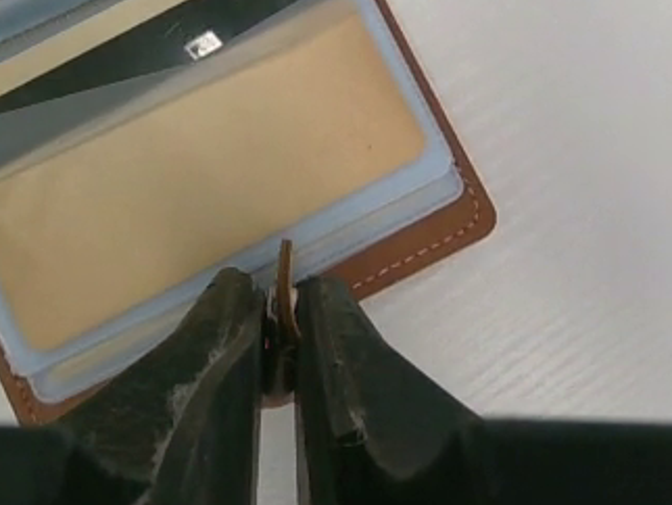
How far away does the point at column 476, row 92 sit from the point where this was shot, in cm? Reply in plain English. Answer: Roughly 18 cm from the viewpoint.
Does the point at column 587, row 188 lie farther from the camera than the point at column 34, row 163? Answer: yes
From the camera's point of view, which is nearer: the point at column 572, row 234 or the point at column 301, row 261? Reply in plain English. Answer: Pretty sure it's the point at column 301, row 261.
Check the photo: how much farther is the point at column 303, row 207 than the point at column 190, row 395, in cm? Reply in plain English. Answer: My estimate is 8 cm.
